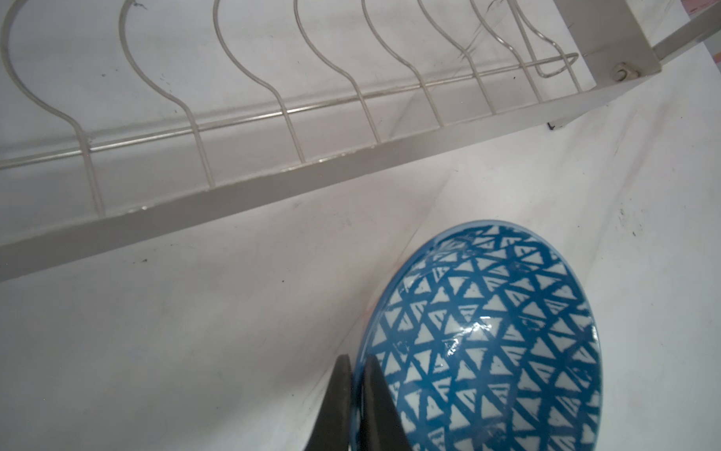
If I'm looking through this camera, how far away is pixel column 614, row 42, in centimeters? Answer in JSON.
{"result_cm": 17.1}

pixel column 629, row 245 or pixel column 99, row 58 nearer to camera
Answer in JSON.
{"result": "pixel column 99, row 58"}

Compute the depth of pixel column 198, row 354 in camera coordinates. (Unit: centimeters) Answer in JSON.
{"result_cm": 12.9}

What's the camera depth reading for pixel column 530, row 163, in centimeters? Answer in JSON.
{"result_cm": 21.0}

